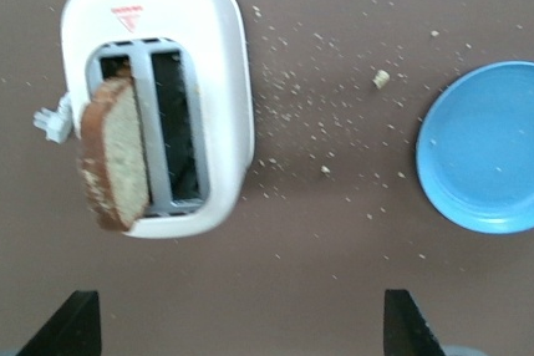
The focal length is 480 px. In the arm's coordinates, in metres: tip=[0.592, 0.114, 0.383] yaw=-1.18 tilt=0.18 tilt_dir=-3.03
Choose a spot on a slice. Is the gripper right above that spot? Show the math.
Slice: pixel (113, 168)
Spot straight below the gripper: (281, 83)
Error right in the image ≈ -0.109 m
Error up in the image ≈ -0.016 m
Image right, in the arm's axes = (cos(yaw), sin(yaw)) = (cos(-1.18), sin(-1.18)) = (0.381, -0.925)
Image up, in the arm's axes = (-sin(yaw), cos(yaw)) = (0.925, 0.381)
Move = error right × image right + error up × image up = -0.109 × (0.381, -0.925) + (-0.016) × (0.925, 0.381) = (-0.056, 0.095) m
Target = tip + move = (0.592, 0.114) + (-0.056, 0.095) = (0.536, 0.209) m
Distance to move = √((-0.056)² + 0.095²) = 0.110 m
Lined up (within 0.02 m)? 0.110 ≥ 0.02, so no
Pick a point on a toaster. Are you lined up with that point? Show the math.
Toaster: pixel (166, 28)
Spot straight below the gripper: (281, 83)
Error right in the image ≈ -0.081 m
Error up in the image ≈ 0.076 m
Image right, in the arm's axes = (cos(yaw), sin(yaw)) = (cos(-1.18), sin(-1.18)) = (0.381, -0.925)
Image up, in the arm's axes = (-sin(yaw), cos(yaw)) = (0.925, 0.381)
Move = error right × image right + error up × image up = -0.081 × (0.381, -0.925) + 0.076 × (0.925, 0.381) = (0.039, 0.104) m
Target = tip + move = (0.592, 0.114) + (0.039, 0.104) = (0.631, 0.218) m
Distance to move = √(0.039² + 0.104²) = 0.111 m
Lined up (within 0.02 m)? 0.111 ≥ 0.02, so no
